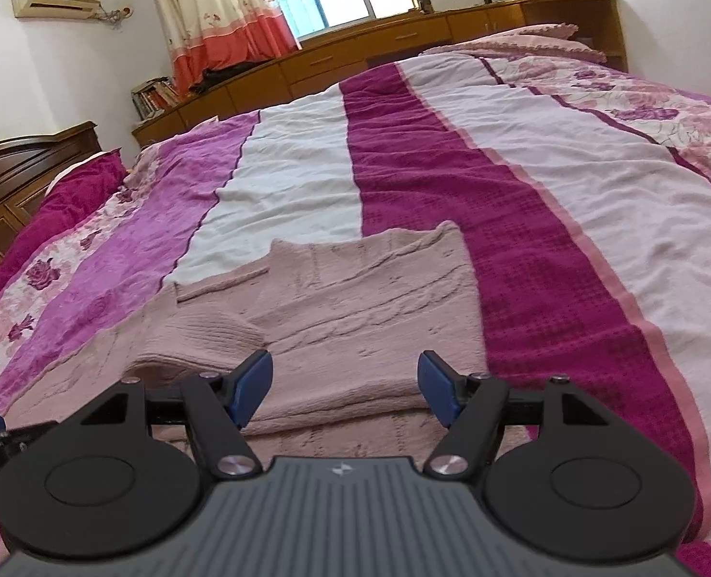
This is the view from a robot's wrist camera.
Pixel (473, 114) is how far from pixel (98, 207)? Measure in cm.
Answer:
~126.4cm
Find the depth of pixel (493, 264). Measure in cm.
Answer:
~26.8cm
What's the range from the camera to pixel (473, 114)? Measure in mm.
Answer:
~574mm
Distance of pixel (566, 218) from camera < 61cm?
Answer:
Yep
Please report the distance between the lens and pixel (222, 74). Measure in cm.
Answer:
~200.3cm
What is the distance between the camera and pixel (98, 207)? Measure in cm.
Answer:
~105.9cm
